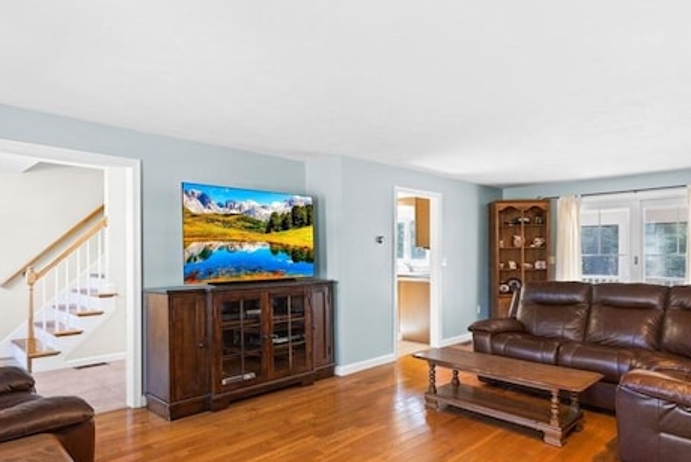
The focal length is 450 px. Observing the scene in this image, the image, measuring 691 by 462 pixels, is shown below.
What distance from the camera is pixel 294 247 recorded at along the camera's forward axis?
14.7 feet

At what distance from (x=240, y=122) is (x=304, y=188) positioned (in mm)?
1590

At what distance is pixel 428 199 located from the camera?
6.55m

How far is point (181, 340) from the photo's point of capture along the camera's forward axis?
133 inches

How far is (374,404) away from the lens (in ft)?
12.2

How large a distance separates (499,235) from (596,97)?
3.98 metres

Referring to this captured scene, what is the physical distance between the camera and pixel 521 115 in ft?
11.7

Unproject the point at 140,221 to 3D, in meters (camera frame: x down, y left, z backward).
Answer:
(-0.07, 1.69, -3.58)

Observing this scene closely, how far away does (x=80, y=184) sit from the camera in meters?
6.05

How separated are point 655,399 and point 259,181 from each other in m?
3.52

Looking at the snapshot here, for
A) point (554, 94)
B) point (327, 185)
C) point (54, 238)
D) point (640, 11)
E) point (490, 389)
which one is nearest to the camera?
point (640, 11)

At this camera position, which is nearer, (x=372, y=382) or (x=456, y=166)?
(x=372, y=382)

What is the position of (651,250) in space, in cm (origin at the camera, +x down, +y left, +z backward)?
(28, -397, -631)

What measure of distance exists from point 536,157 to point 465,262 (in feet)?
6.62

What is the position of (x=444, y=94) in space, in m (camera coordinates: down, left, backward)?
(-0.87, -0.62, -3.03)

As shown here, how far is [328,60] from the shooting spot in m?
2.45

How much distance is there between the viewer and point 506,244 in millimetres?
7102

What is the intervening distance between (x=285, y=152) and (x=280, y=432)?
2684 millimetres

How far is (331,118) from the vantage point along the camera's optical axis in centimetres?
345

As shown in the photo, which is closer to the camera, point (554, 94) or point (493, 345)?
point (554, 94)

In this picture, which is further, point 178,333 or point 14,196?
point 14,196

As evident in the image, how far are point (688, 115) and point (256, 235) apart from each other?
11.6ft

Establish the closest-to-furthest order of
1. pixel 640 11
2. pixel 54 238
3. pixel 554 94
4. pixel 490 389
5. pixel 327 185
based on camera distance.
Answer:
pixel 640 11, pixel 554 94, pixel 490 389, pixel 327 185, pixel 54 238
